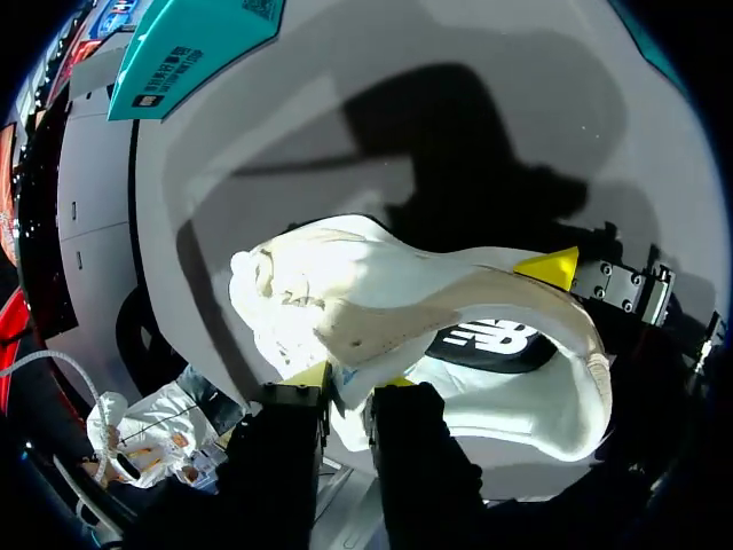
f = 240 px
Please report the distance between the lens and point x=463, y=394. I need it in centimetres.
12
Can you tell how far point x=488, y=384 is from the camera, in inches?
5
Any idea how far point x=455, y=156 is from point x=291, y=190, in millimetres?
144
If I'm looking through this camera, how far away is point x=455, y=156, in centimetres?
14
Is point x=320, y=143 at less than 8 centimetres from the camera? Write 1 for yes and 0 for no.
0
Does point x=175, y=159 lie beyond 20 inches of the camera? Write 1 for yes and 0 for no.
0
